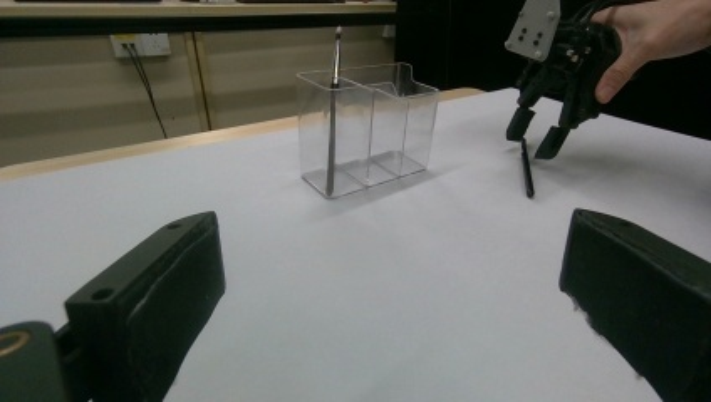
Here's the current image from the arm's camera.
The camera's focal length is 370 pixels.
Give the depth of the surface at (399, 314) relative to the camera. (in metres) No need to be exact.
0.22m
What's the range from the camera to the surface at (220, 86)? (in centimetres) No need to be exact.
145cm
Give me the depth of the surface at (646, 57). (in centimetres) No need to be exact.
34cm
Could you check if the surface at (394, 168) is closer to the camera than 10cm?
no
